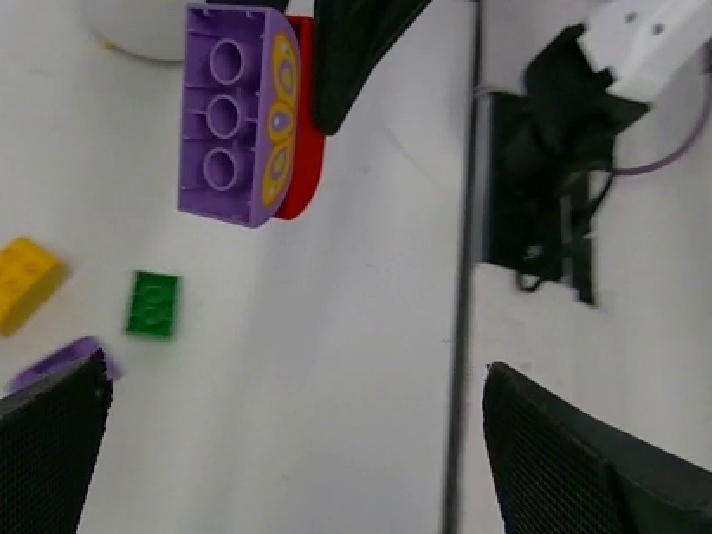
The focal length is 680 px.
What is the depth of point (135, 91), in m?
0.561
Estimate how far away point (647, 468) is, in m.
0.088
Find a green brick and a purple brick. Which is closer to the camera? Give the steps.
Green brick: pixel (153, 306), depth ≈ 45.7 cm
Purple brick: pixel (241, 84), depth ≈ 20.1 cm
Compare the depths: 20.1 < 45.7
Answer: purple brick
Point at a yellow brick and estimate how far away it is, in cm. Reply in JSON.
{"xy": [18, 280], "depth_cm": 42.4}
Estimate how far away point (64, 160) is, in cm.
51.4
